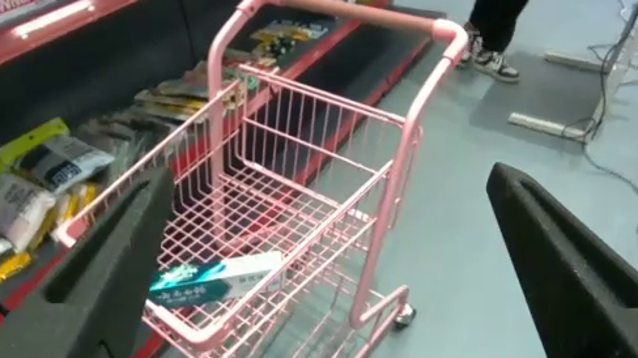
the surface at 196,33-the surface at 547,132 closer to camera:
the surface at 196,33
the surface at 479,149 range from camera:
1.8 m
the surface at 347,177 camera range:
1.7 m
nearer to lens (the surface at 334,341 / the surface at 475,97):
the surface at 334,341
